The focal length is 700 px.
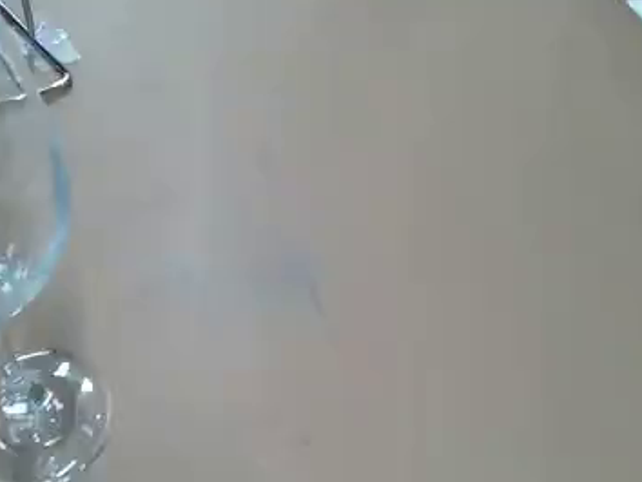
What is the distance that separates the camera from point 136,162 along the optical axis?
40.8 cm

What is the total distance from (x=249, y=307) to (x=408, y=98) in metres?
0.198

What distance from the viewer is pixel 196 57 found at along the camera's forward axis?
47.8 centimetres

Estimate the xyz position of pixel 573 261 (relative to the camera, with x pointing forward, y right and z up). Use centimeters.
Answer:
(39.8, 13.5, -1.2)

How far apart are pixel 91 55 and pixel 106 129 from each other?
7.6cm

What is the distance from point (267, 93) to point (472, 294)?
0.619 feet

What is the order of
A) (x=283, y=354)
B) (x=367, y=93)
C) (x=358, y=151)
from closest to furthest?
(x=283, y=354)
(x=358, y=151)
(x=367, y=93)

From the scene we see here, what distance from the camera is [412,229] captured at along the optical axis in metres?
0.399

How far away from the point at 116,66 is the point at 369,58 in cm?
17.1

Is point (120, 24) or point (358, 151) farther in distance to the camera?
point (120, 24)

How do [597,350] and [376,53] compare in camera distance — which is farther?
[376,53]

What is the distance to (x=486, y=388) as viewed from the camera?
13.35 inches

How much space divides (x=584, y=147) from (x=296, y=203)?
0.622 ft

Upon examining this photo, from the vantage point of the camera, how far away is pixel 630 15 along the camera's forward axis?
1.857 feet

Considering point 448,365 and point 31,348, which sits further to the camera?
point 448,365

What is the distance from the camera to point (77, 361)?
1.043ft

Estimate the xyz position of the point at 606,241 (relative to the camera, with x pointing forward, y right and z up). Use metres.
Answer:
(0.411, 0.156, -0.001)

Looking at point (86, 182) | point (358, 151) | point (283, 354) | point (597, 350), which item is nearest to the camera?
point (283, 354)

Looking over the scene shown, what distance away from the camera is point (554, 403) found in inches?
13.33

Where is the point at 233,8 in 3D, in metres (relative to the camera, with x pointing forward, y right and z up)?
(0.521, -0.065, 0.170)

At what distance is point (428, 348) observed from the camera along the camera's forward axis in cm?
35.0

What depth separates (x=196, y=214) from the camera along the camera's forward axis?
38.7cm

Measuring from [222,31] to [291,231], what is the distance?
0.622 ft
